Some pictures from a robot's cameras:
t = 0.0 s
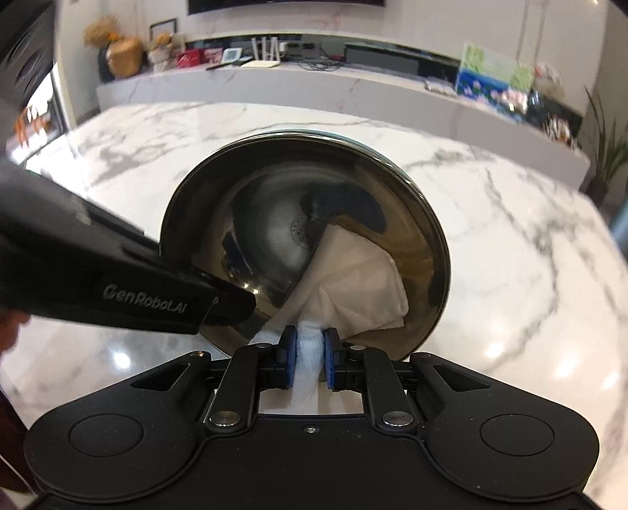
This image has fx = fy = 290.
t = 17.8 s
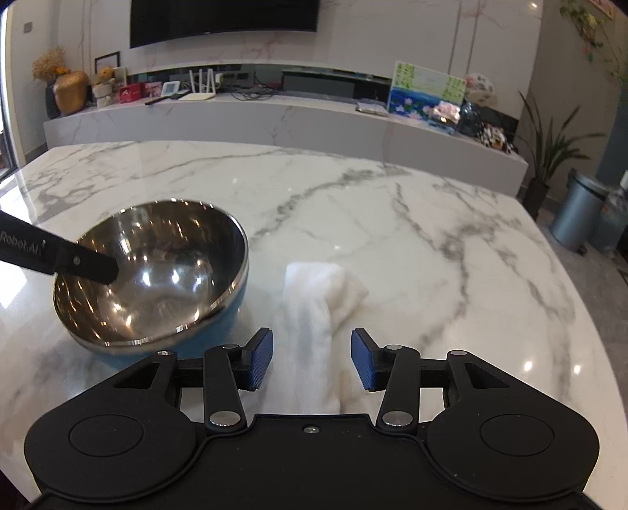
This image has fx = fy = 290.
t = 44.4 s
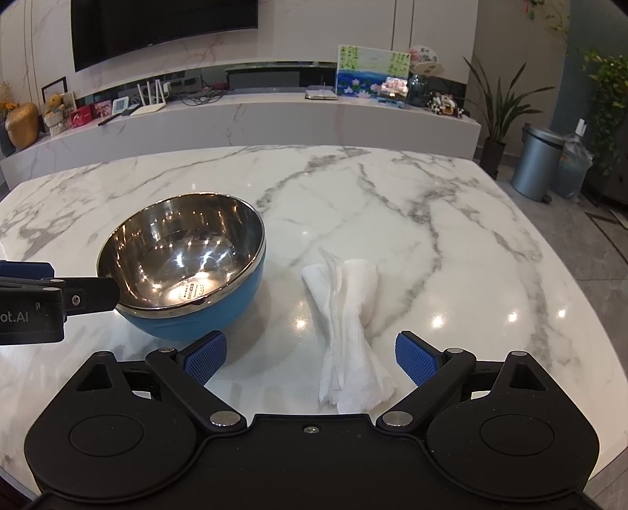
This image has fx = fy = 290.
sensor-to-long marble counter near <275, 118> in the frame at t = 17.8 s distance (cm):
129.7
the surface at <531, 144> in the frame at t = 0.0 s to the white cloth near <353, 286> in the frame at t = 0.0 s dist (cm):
144.9
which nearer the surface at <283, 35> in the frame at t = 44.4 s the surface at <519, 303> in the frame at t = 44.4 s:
surface at <519, 303> in the frame at t = 44.4 s
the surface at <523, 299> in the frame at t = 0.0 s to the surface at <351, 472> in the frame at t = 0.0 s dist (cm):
24.1
